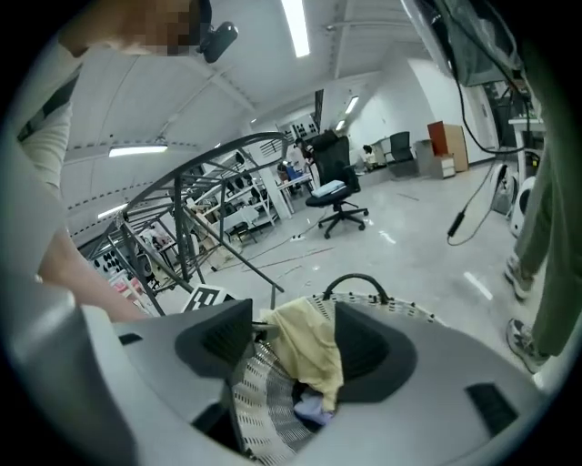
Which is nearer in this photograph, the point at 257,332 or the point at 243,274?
the point at 257,332

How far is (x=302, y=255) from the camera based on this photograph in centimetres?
139.0

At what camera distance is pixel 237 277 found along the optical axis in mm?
1537

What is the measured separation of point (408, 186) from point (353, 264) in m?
2.171

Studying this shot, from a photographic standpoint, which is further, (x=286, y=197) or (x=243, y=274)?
(x=286, y=197)

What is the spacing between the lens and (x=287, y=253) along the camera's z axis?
1.564 meters

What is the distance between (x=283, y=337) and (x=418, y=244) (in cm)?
109.9

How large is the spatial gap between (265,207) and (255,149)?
1.557 meters

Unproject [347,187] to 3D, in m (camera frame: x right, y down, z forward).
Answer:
(0.537, -0.465, 1.251)

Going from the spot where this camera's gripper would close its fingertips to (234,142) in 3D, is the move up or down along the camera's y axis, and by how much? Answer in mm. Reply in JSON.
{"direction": "up", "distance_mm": 291}

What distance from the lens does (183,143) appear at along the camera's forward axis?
253.0 centimetres

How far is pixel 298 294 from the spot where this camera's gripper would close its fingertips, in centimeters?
88.5

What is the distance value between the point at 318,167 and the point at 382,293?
1.723m

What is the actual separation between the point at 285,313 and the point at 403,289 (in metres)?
0.682

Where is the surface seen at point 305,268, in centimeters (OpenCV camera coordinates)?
(10.3, 29.1, 115.7)

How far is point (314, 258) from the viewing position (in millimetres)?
1259

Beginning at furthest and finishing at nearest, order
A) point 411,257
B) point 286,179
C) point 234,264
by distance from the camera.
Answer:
point 286,179 > point 234,264 > point 411,257

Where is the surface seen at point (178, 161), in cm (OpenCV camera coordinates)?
(-346.5, -223.4, 312.3)

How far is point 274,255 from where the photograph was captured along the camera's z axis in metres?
1.677

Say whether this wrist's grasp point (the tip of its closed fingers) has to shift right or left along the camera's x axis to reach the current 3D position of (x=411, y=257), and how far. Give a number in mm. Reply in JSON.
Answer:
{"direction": "right", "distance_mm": 806}

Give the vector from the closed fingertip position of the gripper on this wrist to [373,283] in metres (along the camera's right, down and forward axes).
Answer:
(0.164, 0.042, 0.132)

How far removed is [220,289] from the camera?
0.188 meters

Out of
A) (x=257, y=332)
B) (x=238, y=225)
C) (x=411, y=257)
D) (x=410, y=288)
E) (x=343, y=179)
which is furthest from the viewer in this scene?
(x=238, y=225)

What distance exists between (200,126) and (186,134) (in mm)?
386

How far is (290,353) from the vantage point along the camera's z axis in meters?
0.304

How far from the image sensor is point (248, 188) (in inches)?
111.83
